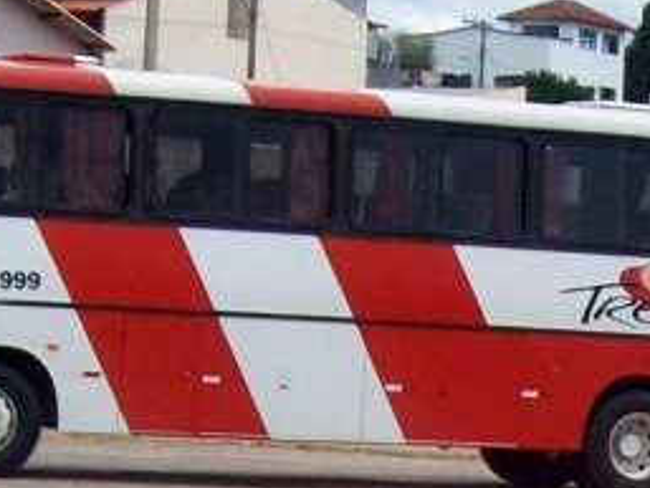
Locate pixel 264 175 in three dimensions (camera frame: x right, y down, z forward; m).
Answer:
(-0.50, -0.56, 21.34)

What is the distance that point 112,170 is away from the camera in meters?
20.9

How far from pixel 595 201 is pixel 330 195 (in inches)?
95.8

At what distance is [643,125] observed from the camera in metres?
22.6

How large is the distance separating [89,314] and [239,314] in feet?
4.11

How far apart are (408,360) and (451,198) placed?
4.63ft

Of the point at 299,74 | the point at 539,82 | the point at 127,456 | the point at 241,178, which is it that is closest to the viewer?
the point at 241,178

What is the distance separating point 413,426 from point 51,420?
3081 mm

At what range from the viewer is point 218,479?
22.4 m

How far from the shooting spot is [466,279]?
21.8 m

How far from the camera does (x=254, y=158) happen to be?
21.3 m

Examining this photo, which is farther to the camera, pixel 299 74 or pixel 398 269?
pixel 299 74

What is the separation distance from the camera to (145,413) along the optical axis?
2091 cm

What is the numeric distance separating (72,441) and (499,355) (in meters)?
7.26

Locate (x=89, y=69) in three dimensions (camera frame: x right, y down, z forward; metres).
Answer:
(-1.92, -1.42, 21.19)

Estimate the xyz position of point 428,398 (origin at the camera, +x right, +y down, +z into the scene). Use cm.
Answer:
(87, 129, 2181)

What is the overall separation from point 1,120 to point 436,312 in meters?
4.00

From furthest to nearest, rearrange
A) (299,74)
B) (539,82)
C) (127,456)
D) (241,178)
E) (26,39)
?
1. (539,82)
2. (299,74)
3. (26,39)
4. (127,456)
5. (241,178)

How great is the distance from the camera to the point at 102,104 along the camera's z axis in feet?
68.7

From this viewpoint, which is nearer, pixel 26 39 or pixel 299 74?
pixel 26 39

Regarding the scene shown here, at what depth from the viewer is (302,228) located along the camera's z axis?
70.2 feet

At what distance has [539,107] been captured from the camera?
22232 mm

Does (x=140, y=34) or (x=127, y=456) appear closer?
(x=127, y=456)
